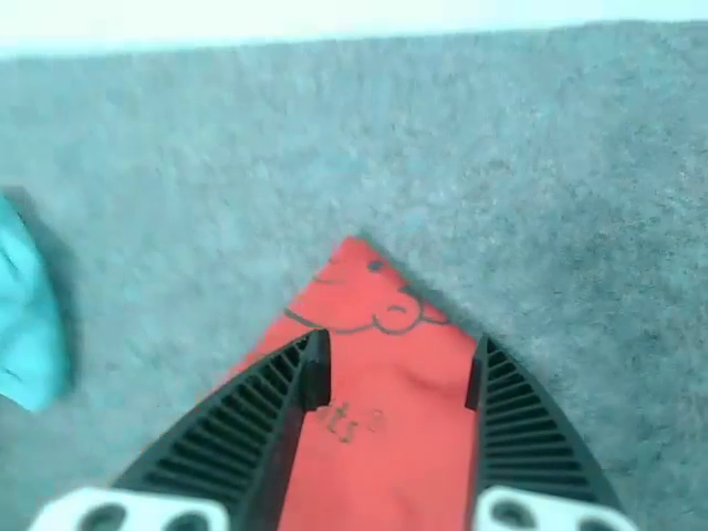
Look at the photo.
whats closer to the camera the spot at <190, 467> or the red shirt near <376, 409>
The spot at <190, 467>.

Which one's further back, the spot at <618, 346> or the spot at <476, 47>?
The spot at <476, 47>.

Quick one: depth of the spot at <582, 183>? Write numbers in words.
Eleven inches.

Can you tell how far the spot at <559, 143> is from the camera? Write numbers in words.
Twelve inches.

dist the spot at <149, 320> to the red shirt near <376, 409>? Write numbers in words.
Six inches.

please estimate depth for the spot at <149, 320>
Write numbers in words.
Twelve inches.

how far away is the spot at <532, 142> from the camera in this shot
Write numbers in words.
Twelve inches.

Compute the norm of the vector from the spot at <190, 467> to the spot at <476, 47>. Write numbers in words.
Twelve inches.

